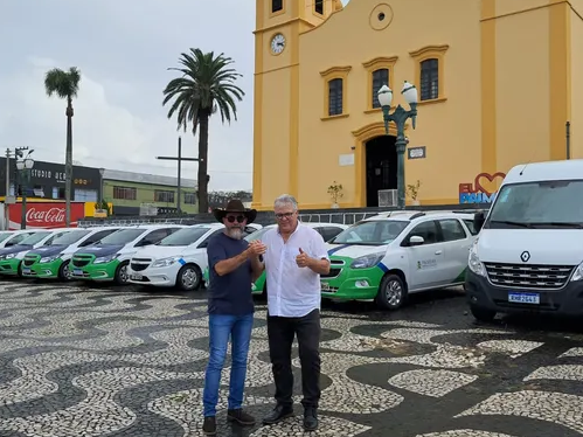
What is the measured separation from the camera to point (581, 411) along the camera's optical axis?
5334 mm

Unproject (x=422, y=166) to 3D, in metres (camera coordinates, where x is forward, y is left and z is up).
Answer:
(29.91, -5.84, 2.34)

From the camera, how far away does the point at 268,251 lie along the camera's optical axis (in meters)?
5.13

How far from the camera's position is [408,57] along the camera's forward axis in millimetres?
30651

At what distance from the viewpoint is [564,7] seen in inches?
1038

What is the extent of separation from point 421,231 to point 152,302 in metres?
5.36

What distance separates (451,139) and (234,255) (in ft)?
83.6

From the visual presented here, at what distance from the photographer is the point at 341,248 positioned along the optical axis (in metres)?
11.8

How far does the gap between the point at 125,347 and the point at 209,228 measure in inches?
343

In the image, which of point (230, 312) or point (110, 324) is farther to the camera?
point (110, 324)

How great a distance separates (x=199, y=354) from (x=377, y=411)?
2.85 meters

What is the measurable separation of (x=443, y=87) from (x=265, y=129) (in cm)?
1022

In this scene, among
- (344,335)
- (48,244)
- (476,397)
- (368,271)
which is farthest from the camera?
(48,244)

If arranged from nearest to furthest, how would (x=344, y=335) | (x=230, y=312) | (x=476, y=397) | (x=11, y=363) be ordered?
(x=230, y=312) → (x=476, y=397) → (x=11, y=363) → (x=344, y=335)

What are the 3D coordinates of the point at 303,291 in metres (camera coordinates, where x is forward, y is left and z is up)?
(5.04, -0.09, -0.55)

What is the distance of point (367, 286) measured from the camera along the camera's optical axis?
35.9 ft

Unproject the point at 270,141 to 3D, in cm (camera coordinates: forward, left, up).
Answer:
(3556, 115, 413)

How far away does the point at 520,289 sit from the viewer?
28.0 feet

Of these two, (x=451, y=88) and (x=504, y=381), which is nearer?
(x=504, y=381)

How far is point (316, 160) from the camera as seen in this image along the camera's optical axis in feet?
110

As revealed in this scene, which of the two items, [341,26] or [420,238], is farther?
[341,26]

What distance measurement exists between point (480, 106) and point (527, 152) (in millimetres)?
2827

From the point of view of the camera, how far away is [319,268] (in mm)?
4958
